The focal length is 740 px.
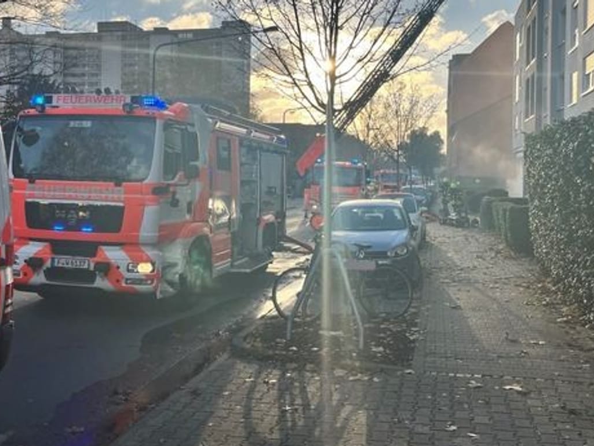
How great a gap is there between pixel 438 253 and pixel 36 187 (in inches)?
423

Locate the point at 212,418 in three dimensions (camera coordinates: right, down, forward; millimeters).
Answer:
(-601, 1387, 5224)

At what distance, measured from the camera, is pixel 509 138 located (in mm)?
60967

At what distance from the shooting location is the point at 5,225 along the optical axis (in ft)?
16.1

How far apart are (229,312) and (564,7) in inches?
1162

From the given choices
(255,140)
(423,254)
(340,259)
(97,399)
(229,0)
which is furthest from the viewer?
(423,254)

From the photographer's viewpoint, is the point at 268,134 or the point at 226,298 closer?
the point at 226,298

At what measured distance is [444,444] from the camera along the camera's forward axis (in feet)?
15.4

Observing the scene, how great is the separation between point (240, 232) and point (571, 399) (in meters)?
7.53

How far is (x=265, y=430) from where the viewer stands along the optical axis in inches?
197

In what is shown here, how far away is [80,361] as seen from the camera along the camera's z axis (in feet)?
23.6

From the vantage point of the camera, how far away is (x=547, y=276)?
12053 millimetres

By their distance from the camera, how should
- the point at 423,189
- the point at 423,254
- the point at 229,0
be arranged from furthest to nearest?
the point at 423,189 > the point at 423,254 > the point at 229,0

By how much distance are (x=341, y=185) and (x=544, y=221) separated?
65.0 feet

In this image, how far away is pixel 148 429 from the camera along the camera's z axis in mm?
4991

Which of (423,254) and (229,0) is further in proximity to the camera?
(423,254)

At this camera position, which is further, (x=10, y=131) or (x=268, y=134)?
(x=268, y=134)

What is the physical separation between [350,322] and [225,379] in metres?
2.81

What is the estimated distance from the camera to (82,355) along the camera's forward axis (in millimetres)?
7419

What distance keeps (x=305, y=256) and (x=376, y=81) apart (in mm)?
6981

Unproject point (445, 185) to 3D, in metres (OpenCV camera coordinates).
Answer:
(7.28, -1.84, 36.04)

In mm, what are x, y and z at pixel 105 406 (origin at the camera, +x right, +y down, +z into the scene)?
(-1490, 1427, 5707)

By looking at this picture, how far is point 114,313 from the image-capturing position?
9675mm
